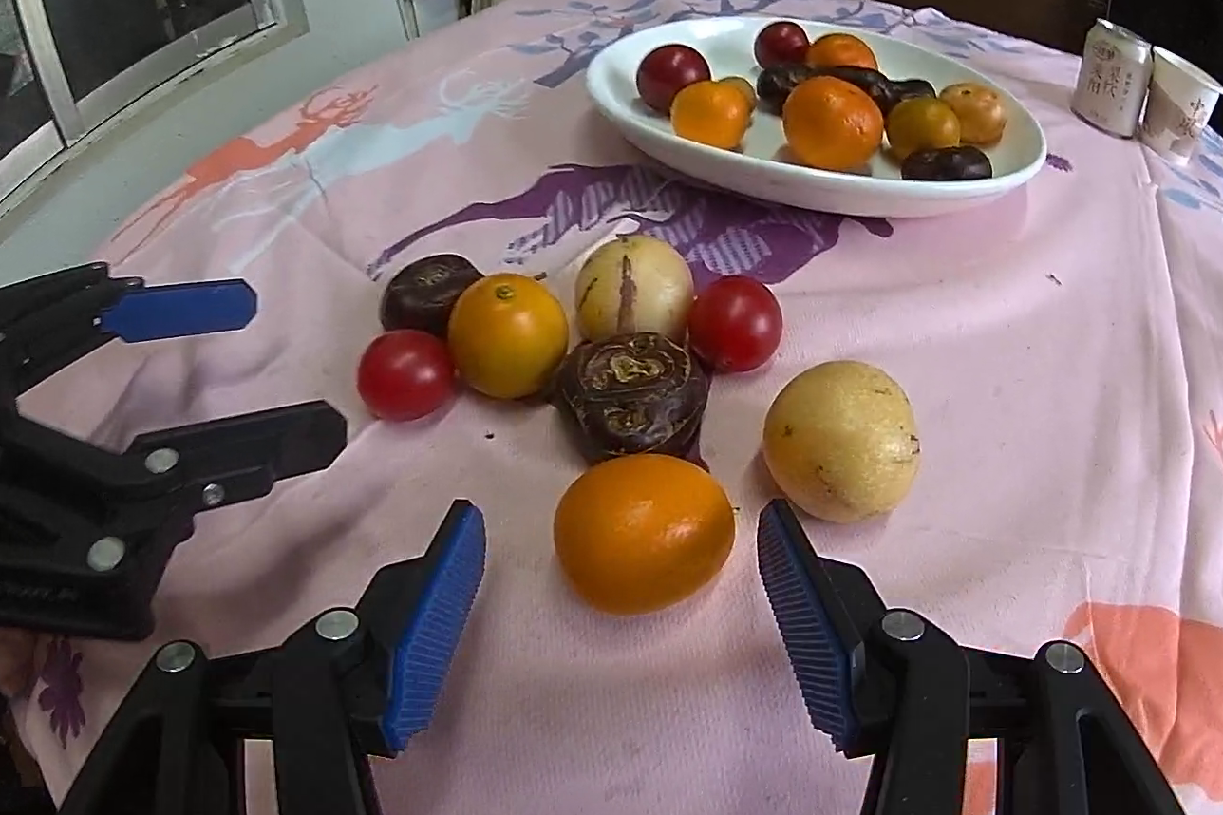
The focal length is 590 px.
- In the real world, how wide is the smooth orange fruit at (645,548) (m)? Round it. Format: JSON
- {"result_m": 0.04}
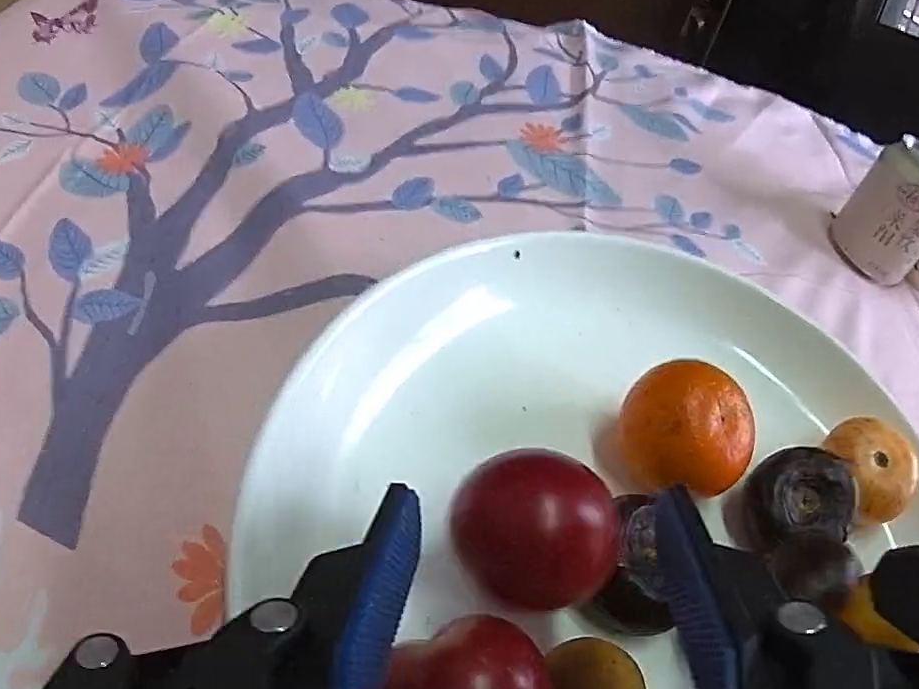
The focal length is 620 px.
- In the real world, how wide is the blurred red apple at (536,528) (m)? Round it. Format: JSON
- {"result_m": 0.04}
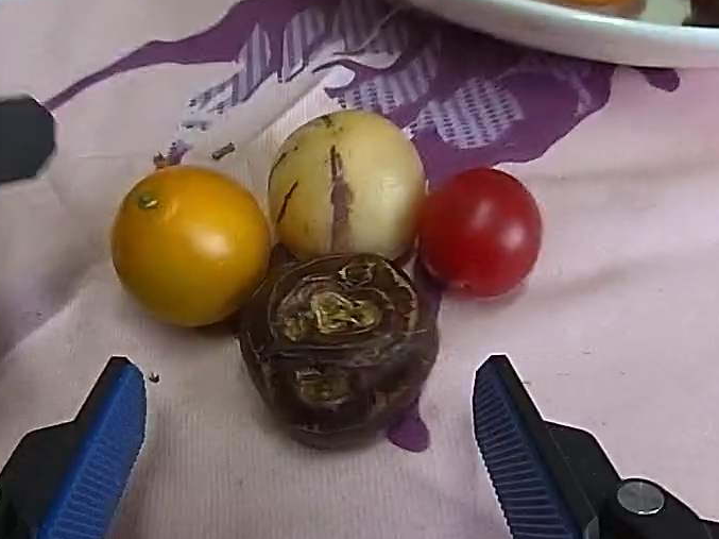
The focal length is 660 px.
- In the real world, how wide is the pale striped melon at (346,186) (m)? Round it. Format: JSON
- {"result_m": 0.04}
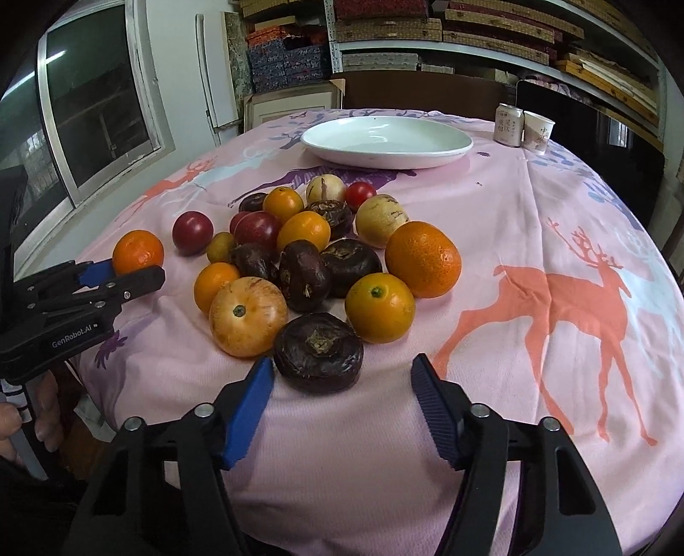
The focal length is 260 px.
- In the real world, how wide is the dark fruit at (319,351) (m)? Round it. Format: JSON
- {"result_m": 0.04}
